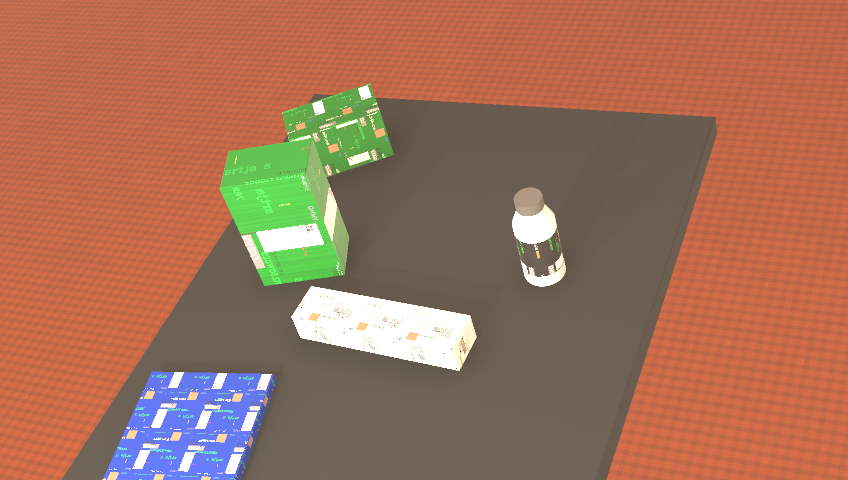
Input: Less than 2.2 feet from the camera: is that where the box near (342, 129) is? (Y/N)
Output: N
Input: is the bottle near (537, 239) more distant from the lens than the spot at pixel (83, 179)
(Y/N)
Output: N
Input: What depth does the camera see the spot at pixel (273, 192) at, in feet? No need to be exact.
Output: 4 feet
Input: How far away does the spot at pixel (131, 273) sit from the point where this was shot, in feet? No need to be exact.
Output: 8 feet
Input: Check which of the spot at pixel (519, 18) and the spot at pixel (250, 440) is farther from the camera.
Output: the spot at pixel (519, 18)
